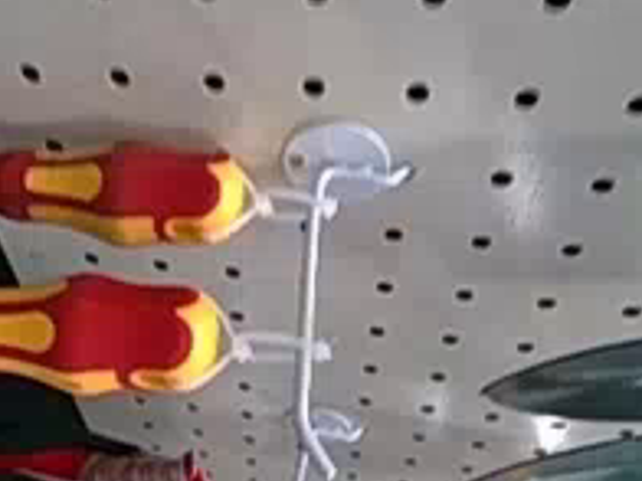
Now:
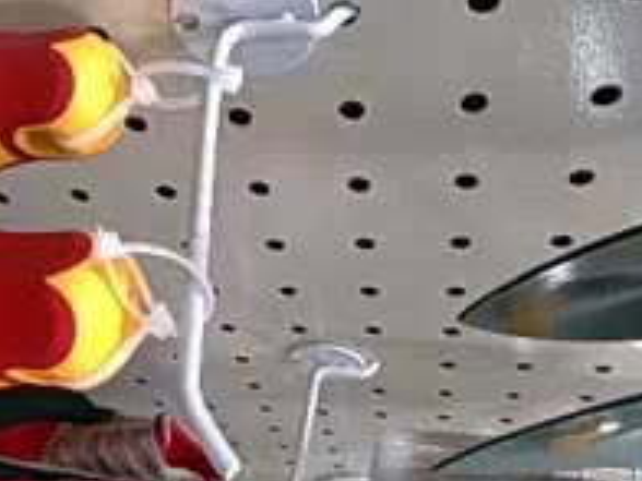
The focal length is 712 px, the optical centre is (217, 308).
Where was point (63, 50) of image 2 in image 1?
[215, 170]
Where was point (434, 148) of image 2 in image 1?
[445, 269]
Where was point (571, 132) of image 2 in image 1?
[544, 271]
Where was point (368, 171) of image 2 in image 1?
[394, 278]
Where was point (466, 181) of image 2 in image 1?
[464, 295]
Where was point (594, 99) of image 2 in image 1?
[563, 252]
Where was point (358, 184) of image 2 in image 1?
[384, 287]
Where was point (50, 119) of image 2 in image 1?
[197, 217]
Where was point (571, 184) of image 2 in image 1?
[538, 307]
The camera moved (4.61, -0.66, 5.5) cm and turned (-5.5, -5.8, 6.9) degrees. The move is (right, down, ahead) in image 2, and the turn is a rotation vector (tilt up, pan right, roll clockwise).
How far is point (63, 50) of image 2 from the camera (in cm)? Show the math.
Match in image 1: (215, 170)
Lens distortion: small
Without the rotation = (215, 170) rotated by (5.5, 5.8, -6.9) degrees = (267, 94)
Parallax in x = 267 - 63 = 204 px
Pixels from centre = 267 - 217 = 50 px
Depth = (focal length * move right - pixels from centre * move ahead) / parallax = (712 * 4.61 - 50 * 5.5) / 204 = (3282.32 - 275) / 204 = 3007.32 / 204 = 14.7 cm
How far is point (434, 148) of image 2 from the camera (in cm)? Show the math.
Match in image 1: (445, 269)
Lens distortion: small
Without the rotation = (445, 269) rotated by (5.5, 5.8, -6.9) degrees = (520, 164)
Parallax in x = 520 - 434 = 86 px
Pixels from centre = 520 - 217 = 303 px
Depth = (focal length * move right - pixels from centre * move ahead) / parallax = (712 * 4.61 - 303 * 5.5) / 86 = (3282.32 - 1666.5) / 86 = 1615.82 / 86 = 18.8 cm
